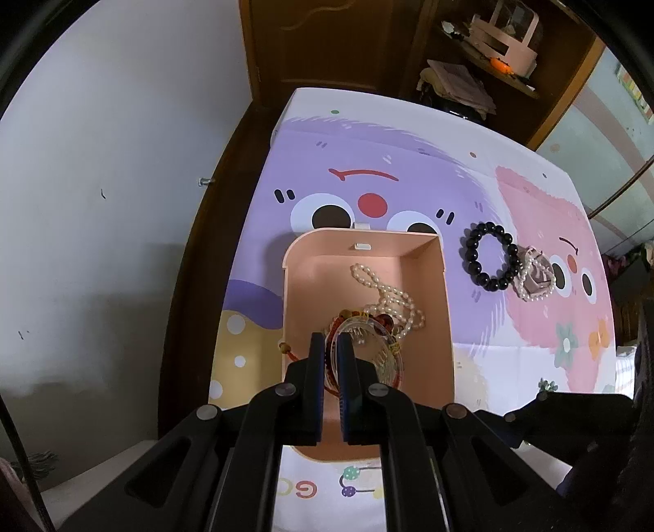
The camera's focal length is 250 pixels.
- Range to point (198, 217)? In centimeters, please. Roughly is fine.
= 90
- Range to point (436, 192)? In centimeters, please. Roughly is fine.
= 28
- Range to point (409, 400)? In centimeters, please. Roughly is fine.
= 7
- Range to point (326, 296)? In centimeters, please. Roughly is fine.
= 22
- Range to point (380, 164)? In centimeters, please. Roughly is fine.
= 29
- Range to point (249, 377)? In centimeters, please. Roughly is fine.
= 20
